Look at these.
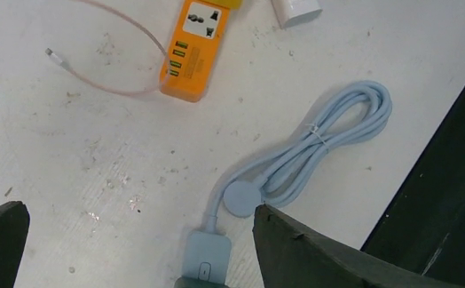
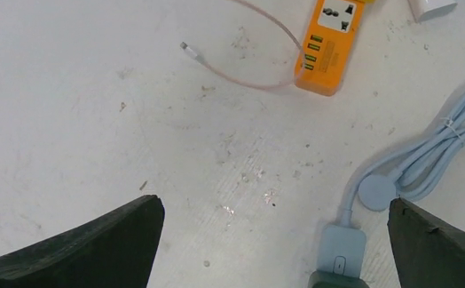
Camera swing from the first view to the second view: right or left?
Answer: Left
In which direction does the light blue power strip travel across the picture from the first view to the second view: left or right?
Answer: Right
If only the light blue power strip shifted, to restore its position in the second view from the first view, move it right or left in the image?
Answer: Right
